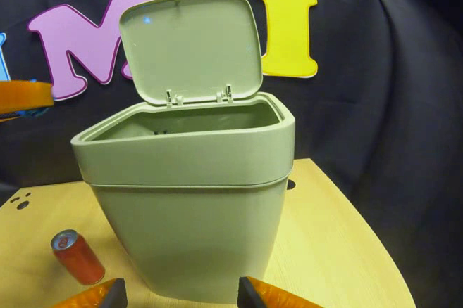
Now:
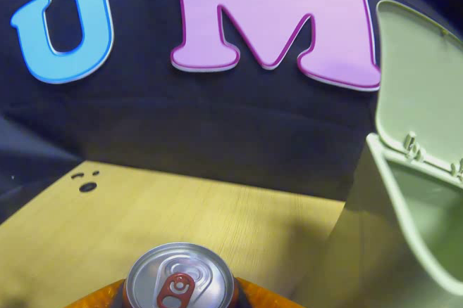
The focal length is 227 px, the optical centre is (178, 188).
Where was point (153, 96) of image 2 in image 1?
[45, 124]
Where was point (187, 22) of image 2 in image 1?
[51, 68]
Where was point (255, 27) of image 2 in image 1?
[90, 58]
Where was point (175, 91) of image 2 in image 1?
[59, 116]
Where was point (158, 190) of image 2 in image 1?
[71, 194]
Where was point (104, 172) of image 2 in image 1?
[34, 192]
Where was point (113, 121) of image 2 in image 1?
[26, 148]
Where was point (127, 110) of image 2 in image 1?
[32, 138]
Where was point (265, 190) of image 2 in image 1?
hidden
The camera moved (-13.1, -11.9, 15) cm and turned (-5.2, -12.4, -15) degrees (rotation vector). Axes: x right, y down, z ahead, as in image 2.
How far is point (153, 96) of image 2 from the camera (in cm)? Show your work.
Match in image 1: (45, 124)
Lens distortion: too large to triangulate
Depth by eye ≈ 41.6 cm
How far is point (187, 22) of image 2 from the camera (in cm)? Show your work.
Match in image 1: (51, 68)
Lens distortion: too large to triangulate
Depth by eye ≈ 27.1 cm
